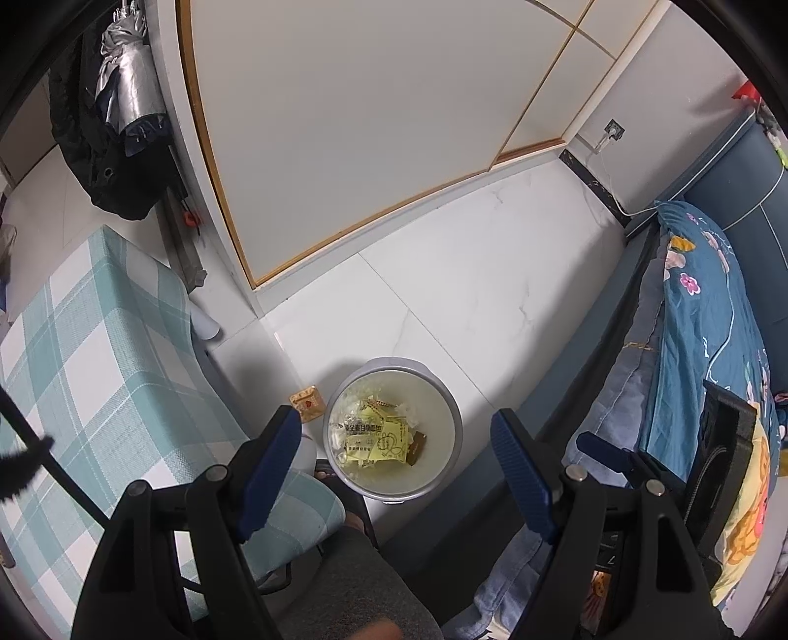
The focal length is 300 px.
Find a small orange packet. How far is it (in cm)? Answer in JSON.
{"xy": [306, 401], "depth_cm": 60.2}
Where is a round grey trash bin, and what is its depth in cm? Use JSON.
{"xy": [445, 401], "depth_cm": 43.7}
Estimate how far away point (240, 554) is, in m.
0.047
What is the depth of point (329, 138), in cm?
35.6
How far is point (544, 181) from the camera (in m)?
1.079
